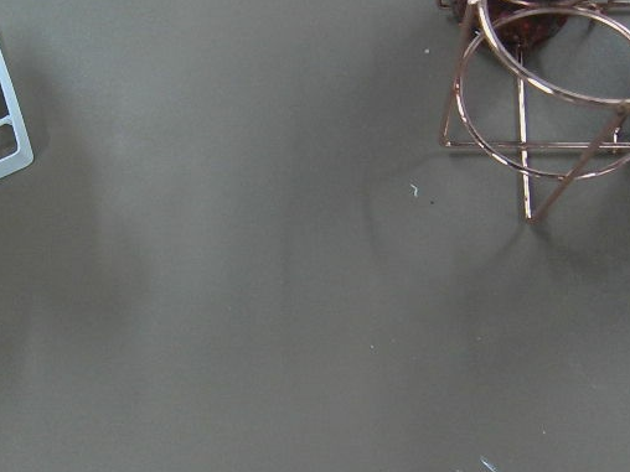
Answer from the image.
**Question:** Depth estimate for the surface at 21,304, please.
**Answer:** 0.318m.

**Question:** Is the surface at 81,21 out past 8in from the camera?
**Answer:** Yes.

